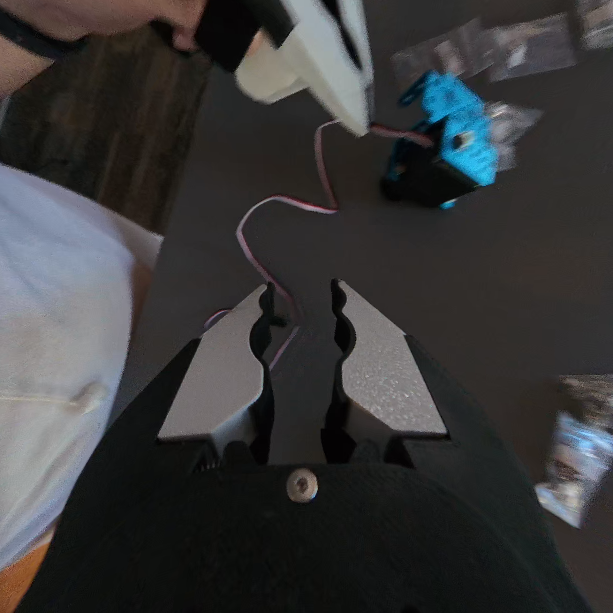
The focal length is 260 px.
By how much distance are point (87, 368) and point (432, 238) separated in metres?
0.258

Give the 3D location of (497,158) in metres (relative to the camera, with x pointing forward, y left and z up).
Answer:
(0.189, -0.140, 0.109)

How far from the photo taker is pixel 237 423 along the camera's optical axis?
0.219ft

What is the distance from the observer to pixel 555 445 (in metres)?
0.163

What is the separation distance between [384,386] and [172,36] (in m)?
0.235

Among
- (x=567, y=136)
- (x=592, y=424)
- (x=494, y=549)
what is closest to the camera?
(x=494, y=549)

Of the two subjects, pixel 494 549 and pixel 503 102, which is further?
pixel 503 102

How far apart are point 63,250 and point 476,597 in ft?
0.827

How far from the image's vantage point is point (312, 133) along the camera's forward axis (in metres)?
0.205

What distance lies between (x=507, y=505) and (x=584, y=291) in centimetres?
20.0

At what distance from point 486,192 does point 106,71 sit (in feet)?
7.347

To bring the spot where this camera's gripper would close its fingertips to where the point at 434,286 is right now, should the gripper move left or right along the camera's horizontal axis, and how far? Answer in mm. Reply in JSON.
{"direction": "right", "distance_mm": 93}

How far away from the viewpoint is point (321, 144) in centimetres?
20.3

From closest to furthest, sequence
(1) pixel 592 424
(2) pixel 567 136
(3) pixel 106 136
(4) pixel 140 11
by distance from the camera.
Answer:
(4) pixel 140 11
(1) pixel 592 424
(2) pixel 567 136
(3) pixel 106 136

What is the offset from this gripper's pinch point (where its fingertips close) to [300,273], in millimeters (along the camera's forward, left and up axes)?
(42, 3, 12)

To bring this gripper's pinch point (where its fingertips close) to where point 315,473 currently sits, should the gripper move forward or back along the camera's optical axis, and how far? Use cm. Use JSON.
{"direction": "back", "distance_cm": 10.1}

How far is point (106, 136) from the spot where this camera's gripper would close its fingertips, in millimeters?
1953

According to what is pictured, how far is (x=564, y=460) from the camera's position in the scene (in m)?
0.157

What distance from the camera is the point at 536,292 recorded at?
0.177m

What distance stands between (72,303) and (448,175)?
251 mm

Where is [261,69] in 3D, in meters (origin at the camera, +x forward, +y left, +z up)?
(0.141, 0.025, 0.130)

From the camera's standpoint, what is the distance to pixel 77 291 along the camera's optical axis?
6.98 inches

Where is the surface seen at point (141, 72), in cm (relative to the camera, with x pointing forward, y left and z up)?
(146.4, 93.7, 133.2)

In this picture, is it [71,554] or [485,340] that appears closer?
[71,554]

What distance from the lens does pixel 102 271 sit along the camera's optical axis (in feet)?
0.632

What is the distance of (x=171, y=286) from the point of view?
20.4 cm

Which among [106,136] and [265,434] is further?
[106,136]
